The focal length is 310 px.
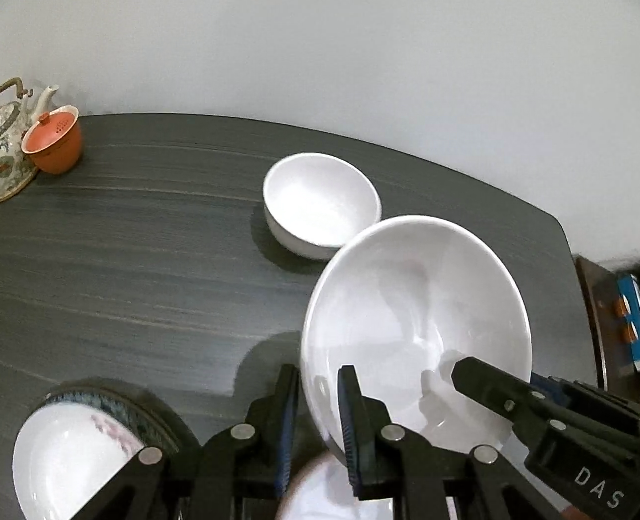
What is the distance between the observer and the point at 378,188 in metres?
0.39

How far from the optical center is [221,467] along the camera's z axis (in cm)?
5.7

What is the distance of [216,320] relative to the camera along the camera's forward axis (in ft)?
0.86

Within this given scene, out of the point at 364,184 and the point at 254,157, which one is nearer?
the point at 364,184

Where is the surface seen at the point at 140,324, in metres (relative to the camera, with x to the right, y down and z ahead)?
(-0.164, 0.056, 0.240)

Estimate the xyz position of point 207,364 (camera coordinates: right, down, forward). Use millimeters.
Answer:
(-98, 89, 242)

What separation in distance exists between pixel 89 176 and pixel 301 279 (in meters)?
0.30

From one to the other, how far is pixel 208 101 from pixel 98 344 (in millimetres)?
334

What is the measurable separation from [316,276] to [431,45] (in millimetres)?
314

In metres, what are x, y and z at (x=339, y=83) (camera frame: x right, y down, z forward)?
(0.025, -0.231, 0.349)

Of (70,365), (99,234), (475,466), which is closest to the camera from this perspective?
(475,466)

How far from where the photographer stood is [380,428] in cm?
7.1

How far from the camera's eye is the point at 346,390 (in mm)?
90

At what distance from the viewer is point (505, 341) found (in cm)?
12.2

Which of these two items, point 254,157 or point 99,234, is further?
point 254,157

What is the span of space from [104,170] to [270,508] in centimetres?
41.5

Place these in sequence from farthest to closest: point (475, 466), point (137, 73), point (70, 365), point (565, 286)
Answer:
point (565, 286) > point (137, 73) > point (70, 365) > point (475, 466)

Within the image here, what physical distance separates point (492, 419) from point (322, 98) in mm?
397

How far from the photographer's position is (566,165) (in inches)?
15.88

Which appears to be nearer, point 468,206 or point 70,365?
point 70,365

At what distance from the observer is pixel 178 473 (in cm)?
5.6

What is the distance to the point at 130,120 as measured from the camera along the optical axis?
349 millimetres

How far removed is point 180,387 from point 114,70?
41.6cm
